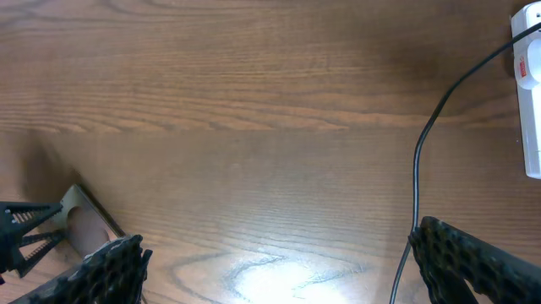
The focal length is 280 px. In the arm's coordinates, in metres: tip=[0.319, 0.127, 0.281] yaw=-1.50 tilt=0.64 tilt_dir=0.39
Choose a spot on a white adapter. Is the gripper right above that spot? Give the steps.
White adapter: at (527, 18)
Going straight down, the gripper lands at: (318, 213)
Error right in the image ≈ 0.245 m
Error up in the image ≈ 0.224 m
Image right, in the arm's axes = (cos(yaw), sin(yaw)) = (cos(-1.50), sin(-1.50)) = (0.071, -0.997)
Image up, in the arm's axes = (-sin(yaw), cos(yaw)) = (0.997, 0.071)
Move = error right × image right + error up × image up = 0.245 × (0.071, -0.997) + 0.224 × (0.997, 0.071) = (0.241, -0.228) m
New position = tip + move = (0.319, 0.127) + (0.241, -0.228) = (0.560, -0.101) m
Distance to move = √(0.241² + (-0.228)²) = 0.332 m
Lined up (within 0.02 m)? 0.332 ≥ 0.02, so no
